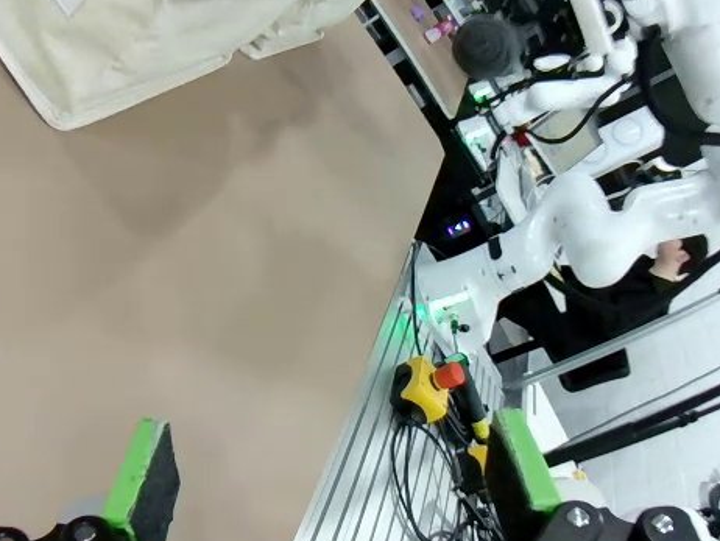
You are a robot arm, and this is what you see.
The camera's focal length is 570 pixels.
quick check: the spot at [39, 117] or the spot at [457, 192] closer to cam?
Answer: The spot at [39, 117]
quick check: the spot at [519, 175] or the spot at [75, 44] closer to cam?
Answer: The spot at [75, 44]
quick check: the spot at [496, 540] or the spot at [245, 2] closer to cam?
Answer: The spot at [245, 2]
